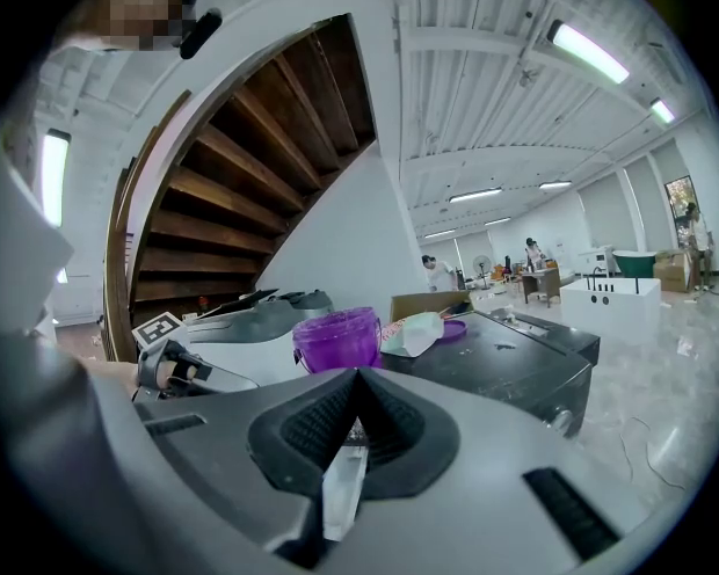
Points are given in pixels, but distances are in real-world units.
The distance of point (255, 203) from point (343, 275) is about 101 centimeters.
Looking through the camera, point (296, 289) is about 172 centimeters away.
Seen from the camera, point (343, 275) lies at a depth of 166 centimeters.
